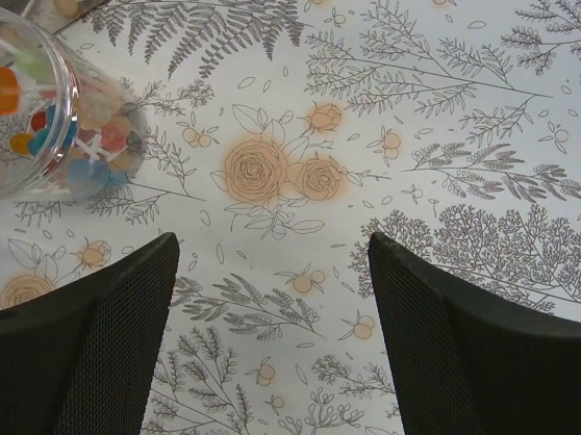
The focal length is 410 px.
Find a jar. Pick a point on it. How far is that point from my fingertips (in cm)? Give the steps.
Where the fingertips would meet: pixel (272, 242), depth ≈ 14.9 cm
Jar: pixel (71, 144), depth ≈ 18.6 cm
Ahead = object depth − fingertip depth = 18.6 − 14.9 = 3.7 cm
Right of the fingertips ≈ -9.2 cm
Down from the fingertips ≈ -4.0 cm
Straight-line distance = √(ahead² + right² + down²) = √(3.7² + (-9.2)² + (-4.0)²) = 10.7 cm
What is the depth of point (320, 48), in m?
0.263
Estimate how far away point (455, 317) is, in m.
0.078
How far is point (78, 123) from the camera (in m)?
0.187
